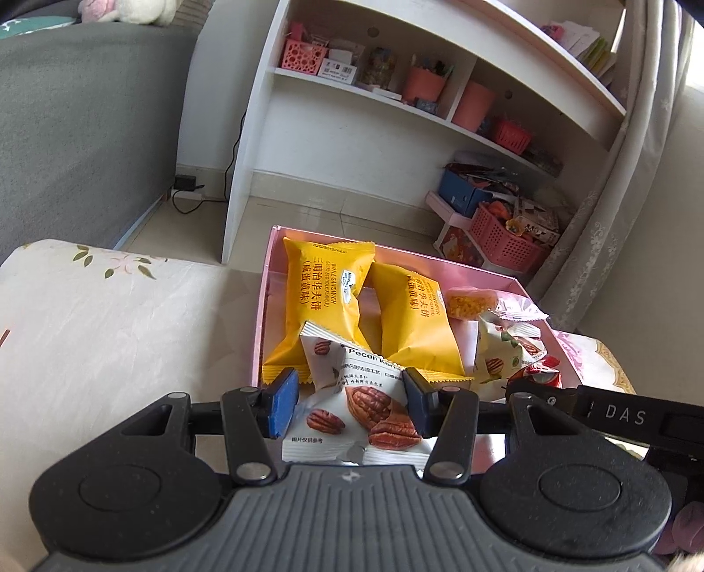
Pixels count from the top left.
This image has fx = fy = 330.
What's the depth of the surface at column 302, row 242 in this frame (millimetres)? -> It's roughly 225 millimetres from the lens.
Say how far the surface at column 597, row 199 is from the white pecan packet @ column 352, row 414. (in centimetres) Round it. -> Estimated: 82 centimetres.
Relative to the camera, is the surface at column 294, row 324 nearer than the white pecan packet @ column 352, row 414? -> no
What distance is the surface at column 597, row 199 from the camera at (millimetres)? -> It's 602 millimetres away.
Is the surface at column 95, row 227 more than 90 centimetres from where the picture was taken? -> no
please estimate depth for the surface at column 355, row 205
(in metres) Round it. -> I'd say 1.10 metres.
